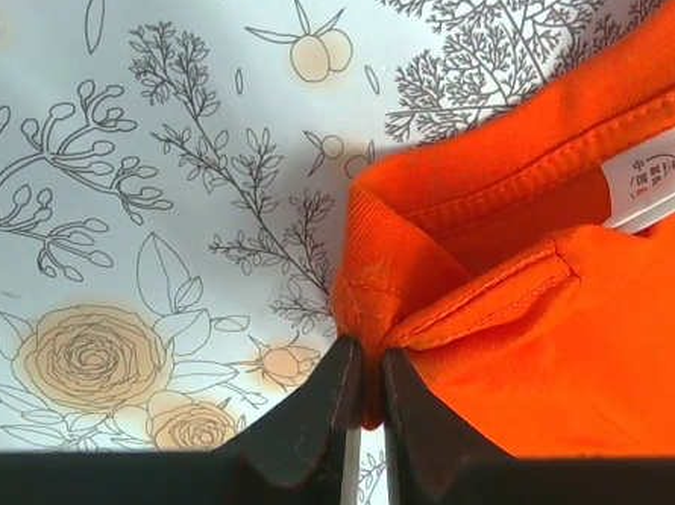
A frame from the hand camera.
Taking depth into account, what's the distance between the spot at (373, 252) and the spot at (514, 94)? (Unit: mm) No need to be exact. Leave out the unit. 57
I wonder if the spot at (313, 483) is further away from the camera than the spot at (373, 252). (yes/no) No
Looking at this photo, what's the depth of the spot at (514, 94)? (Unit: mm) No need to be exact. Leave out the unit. 158
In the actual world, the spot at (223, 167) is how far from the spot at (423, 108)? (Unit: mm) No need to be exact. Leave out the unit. 54
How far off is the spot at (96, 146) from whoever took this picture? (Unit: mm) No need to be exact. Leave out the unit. 145
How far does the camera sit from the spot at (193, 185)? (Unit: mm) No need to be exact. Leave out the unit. 154
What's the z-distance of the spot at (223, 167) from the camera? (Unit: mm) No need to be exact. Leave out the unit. 153
